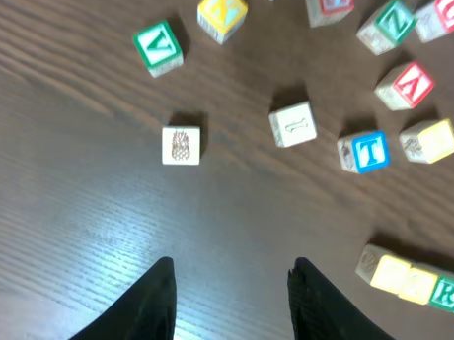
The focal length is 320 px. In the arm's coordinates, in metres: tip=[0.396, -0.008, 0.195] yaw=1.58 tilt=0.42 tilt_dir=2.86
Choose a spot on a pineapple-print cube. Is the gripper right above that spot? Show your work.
Pineapple-print cube: pixel (181, 137)
Going straight down, the gripper lands at: (202, 187)
Error right in the picture ≈ -0.018 m
Error up in the picture ≈ 0.044 m
Picture right, in the arm's axes = (cos(yaw), sin(yaw)) = (cos(1.58), sin(1.58)) = (-0.009, 1.000)
Picture up, in the arm's axes = (-sin(yaw), cos(yaw)) = (-1.000, -0.009)
Move = error right × picture right + error up × picture up = -0.018 × (-0.009, 1.000) + 0.044 × (-1.000, -0.009) = (-0.044, -0.018) m
New position = tip + move = (0.396, -0.008) + (-0.044, -0.018) = (0.352, -0.026) m
Length of the move = √((-0.044)² + (-0.018)²) = 0.048 m
Lined up (within 0.02 m)? 0.048 ≥ 0.02, so no
